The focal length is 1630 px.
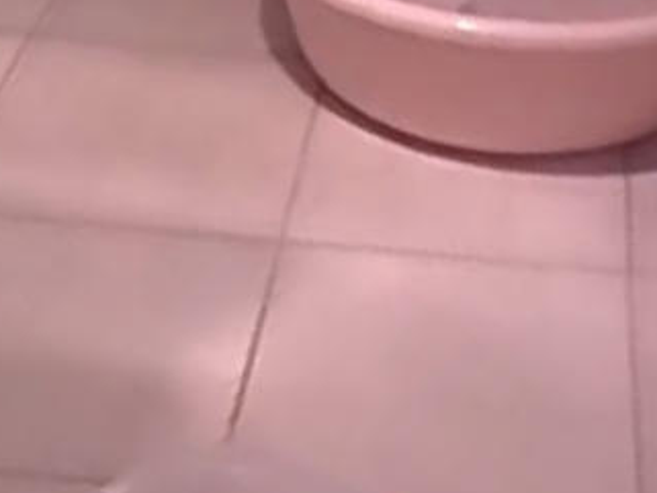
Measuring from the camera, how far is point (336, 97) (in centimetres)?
156.7

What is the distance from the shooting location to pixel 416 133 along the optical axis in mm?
1554

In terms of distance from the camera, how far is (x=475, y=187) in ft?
4.662

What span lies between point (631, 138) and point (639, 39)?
0.411ft

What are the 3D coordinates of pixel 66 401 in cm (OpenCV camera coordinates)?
(-19.6, 11.6, 126.0)

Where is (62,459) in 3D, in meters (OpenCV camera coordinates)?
(-0.190, 0.153, 1.207)

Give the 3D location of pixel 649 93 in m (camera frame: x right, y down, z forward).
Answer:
(0.292, -0.139, 1.454)

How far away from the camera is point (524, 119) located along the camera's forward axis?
1512 mm

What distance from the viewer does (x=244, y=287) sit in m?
1.346

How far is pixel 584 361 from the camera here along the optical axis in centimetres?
126.8

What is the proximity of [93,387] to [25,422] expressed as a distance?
59 millimetres

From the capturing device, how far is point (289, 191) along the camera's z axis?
1.437m

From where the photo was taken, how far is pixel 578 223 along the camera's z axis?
1.397 meters

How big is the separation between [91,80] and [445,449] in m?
0.560

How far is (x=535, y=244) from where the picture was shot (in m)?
1.366
